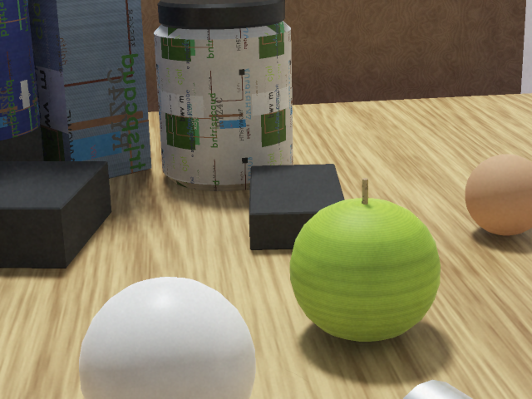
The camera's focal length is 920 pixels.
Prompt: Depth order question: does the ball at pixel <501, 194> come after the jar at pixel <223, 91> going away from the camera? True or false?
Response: false

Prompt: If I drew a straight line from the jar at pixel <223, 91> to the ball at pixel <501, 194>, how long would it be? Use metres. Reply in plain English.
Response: A straight line from the jar at pixel <223, 91> to the ball at pixel <501, 194> would be 0.181 meters long.

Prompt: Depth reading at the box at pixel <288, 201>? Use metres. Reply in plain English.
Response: The distance between the lens and the box at pixel <288, 201> is 0.486 meters.

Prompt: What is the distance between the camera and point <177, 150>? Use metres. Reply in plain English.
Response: Measured from the camera, point <177, 150> is 0.574 meters away.

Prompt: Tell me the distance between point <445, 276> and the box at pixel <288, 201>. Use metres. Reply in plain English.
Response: Between point <445, 276> and the box at pixel <288, 201>, the distance is 0.096 meters.

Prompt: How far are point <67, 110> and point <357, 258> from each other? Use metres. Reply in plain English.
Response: A string stretched from point <67, 110> to point <357, 258> would measure 0.295 meters.

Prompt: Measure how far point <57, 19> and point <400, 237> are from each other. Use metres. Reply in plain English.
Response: The distance separating point <57, 19> and point <400, 237> is roughly 0.305 meters.

